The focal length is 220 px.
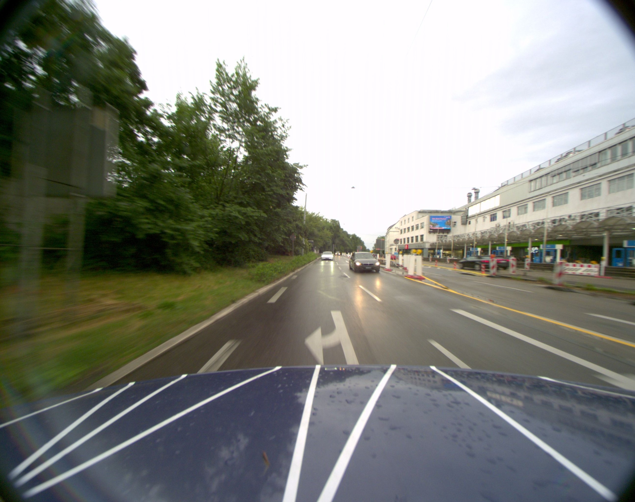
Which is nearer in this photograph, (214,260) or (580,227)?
(214,260)

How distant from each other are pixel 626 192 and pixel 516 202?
1903cm

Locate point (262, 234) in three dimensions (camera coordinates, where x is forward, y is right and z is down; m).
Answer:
(14.57, -3.67, -1.23)

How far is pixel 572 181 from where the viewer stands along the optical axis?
3286 cm

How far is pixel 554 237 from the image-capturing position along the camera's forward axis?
3265 centimetres

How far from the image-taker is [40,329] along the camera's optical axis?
11.9 feet

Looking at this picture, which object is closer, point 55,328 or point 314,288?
point 55,328

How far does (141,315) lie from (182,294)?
6.45 feet

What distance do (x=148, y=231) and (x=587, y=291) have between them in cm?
1647

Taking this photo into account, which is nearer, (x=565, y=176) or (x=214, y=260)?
(x=214, y=260)

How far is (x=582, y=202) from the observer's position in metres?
31.3

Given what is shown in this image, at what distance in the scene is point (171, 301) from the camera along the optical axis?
5.84 m

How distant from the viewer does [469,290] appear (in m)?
9.00

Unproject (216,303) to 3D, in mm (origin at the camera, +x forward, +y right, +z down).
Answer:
(6267, -2886, 1390)

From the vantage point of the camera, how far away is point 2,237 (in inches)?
276

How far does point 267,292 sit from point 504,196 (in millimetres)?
59530

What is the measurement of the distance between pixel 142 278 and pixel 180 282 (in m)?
1.21

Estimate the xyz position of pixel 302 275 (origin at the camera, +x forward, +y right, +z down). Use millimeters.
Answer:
(14915, -1091, 1469)

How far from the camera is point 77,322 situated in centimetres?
399

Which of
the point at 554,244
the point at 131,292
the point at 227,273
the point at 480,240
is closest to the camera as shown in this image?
the point at 131,292

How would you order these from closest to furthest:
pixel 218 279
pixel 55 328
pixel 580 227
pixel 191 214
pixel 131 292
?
pixel 55 328
pixel 131 292
pixel 191 214
pixel 218 279
pixel 580 227

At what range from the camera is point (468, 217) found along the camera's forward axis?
64.5m

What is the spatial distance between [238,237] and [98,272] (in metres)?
5.29
